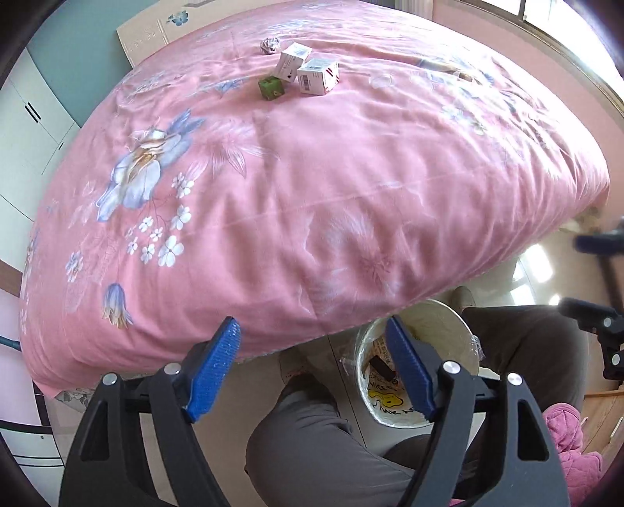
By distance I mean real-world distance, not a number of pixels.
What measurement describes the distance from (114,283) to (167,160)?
0.182 meters

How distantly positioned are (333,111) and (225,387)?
779 millimetres

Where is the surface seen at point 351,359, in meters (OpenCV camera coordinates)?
(0.063, 0.169, 0.374)

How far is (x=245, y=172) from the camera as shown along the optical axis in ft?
0.757

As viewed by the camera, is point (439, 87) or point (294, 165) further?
point (439, 87)

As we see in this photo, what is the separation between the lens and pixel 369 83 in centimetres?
28.7

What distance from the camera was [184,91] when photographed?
0.382 meters

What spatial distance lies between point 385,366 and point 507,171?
0.566m

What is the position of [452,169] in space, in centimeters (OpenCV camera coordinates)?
(14.6, -9.4, 20.9)

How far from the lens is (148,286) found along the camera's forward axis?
19.9cm

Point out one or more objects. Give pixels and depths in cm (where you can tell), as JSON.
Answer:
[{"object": "crumpled wrapper", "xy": [269, 45]}, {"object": "small green box", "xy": [270, 88], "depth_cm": 29.3}]

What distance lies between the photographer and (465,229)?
0.214m

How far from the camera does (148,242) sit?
0.215 m

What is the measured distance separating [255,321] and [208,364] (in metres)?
0.140

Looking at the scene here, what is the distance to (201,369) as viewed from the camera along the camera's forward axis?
0.072 metres

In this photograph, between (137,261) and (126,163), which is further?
(126,163)

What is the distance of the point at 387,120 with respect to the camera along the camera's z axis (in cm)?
24.4

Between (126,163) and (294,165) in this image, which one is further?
(126,163)
